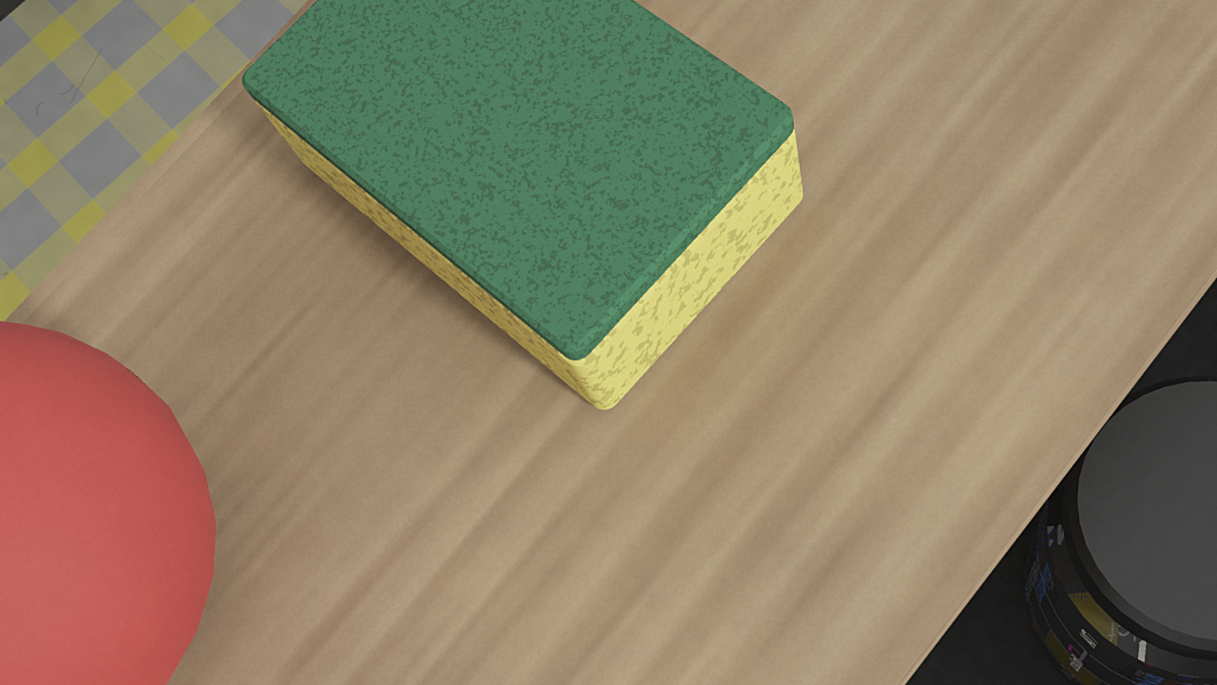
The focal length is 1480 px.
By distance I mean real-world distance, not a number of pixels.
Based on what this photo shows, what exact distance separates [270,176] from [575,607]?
12.2 centimetres

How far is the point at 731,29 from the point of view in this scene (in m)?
0.322

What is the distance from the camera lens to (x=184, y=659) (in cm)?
29.2

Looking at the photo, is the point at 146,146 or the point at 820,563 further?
the point at 146,146

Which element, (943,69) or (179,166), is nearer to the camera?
(943,69)

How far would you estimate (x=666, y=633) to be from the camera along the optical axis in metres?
0.276

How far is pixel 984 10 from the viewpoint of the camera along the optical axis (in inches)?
12.28

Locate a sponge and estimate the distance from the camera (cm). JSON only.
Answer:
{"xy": [542, 162], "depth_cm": 27.8}

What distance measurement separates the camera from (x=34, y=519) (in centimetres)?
23.3

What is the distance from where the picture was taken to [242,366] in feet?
1.027

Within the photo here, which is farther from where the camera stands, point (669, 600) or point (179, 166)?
point (179, 166)

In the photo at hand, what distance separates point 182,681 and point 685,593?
10.1 centimetres

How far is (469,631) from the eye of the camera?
283mm

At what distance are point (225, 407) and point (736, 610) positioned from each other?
0.380 ft

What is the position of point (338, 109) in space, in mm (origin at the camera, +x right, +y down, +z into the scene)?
(-53, -46, 290)

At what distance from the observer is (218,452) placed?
30.7cm

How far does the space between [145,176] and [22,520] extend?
4.85 inches

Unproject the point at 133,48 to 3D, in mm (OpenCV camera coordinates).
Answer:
(-246, -152, 763)
